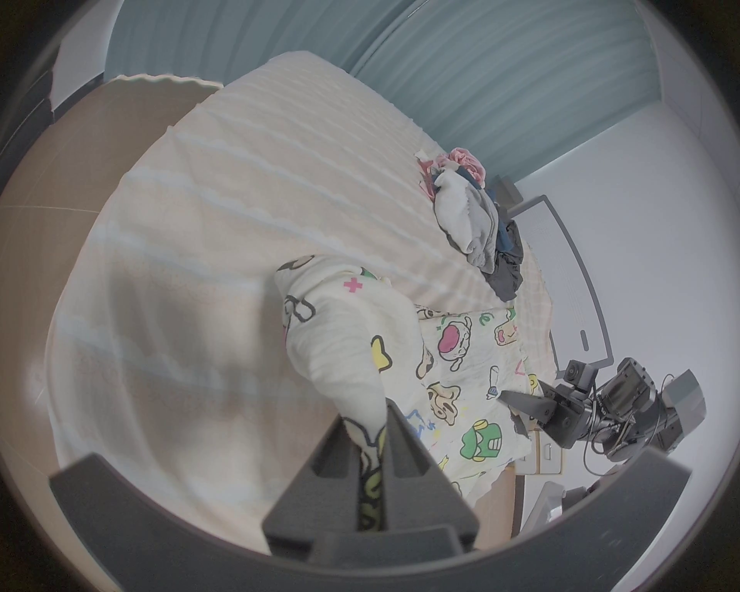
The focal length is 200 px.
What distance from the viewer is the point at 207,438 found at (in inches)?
3.56

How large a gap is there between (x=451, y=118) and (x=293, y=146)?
4.785 feet

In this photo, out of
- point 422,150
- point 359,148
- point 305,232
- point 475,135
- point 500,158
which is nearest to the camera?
point 305,232

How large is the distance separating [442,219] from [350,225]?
0.899 feet

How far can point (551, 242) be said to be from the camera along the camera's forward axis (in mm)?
1245

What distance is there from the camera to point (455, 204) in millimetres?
418

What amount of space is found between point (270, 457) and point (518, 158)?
2.28 meters

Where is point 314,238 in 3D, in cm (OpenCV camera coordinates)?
(-6.0, -6.2, 20.6)

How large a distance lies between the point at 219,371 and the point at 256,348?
3.2cm

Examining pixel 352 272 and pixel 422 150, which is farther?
pixel 422 150

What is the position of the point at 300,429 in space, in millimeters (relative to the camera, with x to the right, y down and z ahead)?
(-53, 102, 130)

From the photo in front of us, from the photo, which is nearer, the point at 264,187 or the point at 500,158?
the point at 264,187

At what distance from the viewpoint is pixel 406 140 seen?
58.0 centimetres

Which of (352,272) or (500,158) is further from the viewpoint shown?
(500,158)

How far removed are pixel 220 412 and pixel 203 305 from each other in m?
0.07

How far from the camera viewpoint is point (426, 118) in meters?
1.05

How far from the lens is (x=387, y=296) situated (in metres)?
0.09

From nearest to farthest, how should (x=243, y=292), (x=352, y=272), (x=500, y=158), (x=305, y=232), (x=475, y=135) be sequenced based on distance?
1. (x=352, y=272)
2. (x=243, y=292)
3. (x=305, y=232)
4. (x=475, y=135)
5. (x=500, y=158)

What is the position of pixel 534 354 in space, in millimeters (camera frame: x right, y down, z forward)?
(705, 248, 689)

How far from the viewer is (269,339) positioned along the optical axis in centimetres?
14.2

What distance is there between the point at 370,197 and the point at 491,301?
0.40 m

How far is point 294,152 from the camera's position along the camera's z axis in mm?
232

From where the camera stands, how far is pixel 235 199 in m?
0.16
